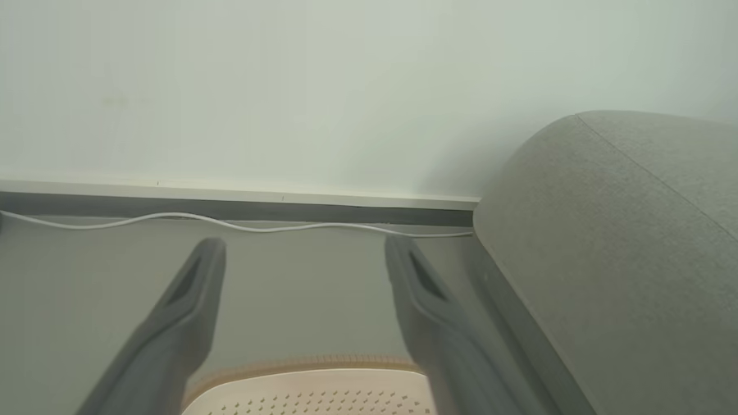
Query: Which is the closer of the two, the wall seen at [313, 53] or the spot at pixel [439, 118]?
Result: wall seen at [313, 53]
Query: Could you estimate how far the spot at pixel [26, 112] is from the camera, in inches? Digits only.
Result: 19.2
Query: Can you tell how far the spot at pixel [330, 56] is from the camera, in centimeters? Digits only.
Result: 56.5
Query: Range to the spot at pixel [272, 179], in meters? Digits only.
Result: 0.681
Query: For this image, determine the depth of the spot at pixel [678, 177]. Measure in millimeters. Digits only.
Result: 454
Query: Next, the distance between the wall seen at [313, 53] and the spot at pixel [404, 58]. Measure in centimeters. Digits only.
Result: 13.5
